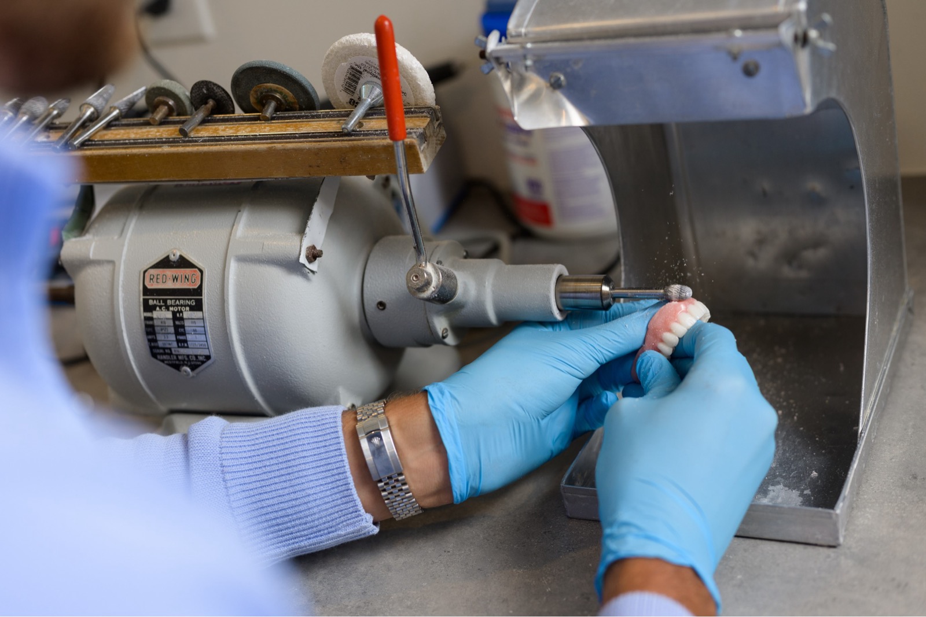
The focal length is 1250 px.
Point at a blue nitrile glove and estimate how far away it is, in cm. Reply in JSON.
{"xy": [684, 456], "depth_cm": 63.6}
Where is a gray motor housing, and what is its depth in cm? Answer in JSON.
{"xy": [242, 294], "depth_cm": 75.8}
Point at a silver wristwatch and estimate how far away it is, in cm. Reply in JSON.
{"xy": [384, 460], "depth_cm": 71.5}
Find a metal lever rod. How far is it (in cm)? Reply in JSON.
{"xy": [397, 124], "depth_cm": 68.0}
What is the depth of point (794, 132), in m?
0.820
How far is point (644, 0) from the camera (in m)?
0.631
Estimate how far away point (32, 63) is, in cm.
100.3
